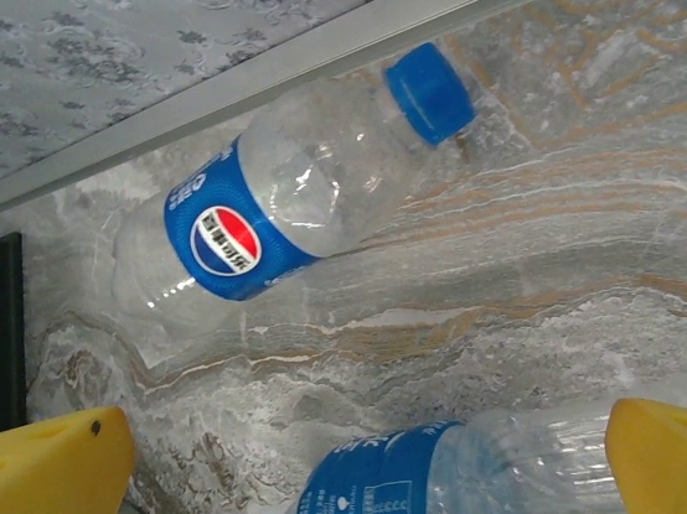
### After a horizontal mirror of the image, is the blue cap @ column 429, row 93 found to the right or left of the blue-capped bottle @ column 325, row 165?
Left

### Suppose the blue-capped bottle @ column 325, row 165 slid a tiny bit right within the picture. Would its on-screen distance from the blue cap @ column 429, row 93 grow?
No

